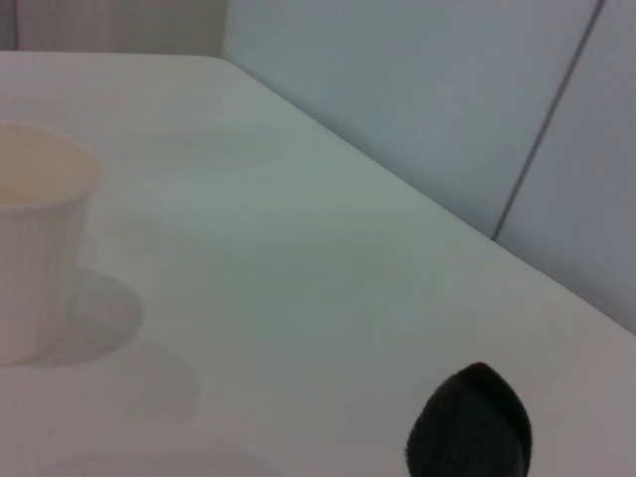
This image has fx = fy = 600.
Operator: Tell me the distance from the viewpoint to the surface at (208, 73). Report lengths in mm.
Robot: 649 mm
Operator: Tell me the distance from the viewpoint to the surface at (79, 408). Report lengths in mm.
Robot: 248 mm
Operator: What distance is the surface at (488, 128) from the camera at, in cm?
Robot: 45.0 cm
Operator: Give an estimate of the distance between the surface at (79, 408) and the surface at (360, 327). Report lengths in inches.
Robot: 5.8 in
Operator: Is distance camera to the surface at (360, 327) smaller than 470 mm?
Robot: yes
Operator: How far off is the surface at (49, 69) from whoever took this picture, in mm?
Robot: 553 mm
